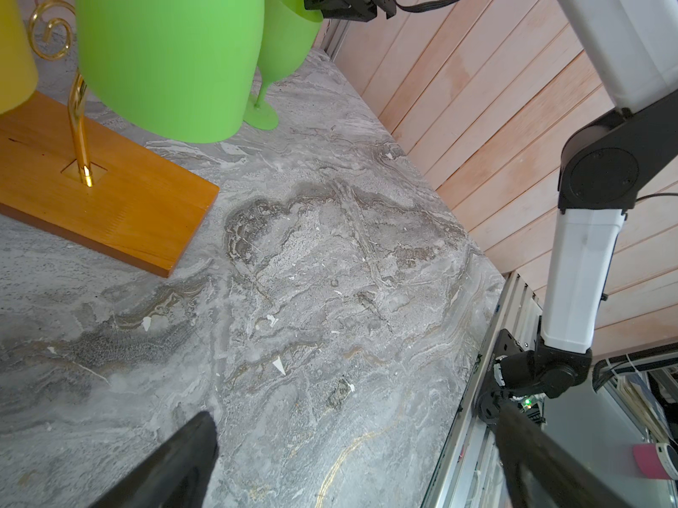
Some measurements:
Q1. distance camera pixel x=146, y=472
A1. 2.8 in

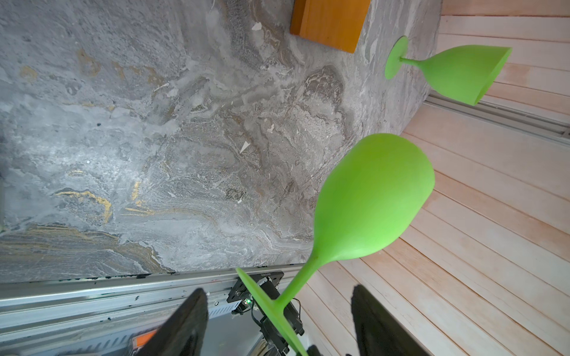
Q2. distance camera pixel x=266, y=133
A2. 11.5 in

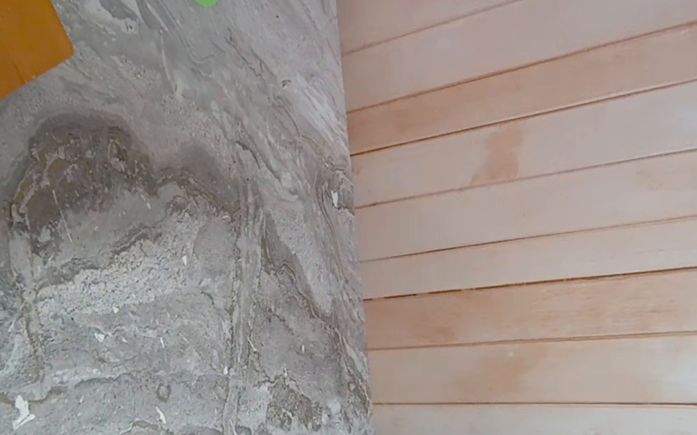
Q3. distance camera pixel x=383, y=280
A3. 30.0 in

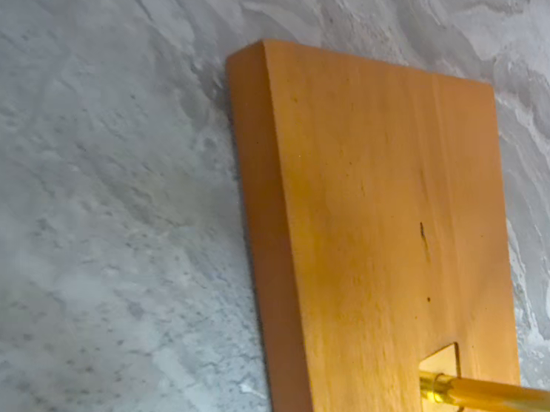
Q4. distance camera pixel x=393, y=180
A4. 6.0 in

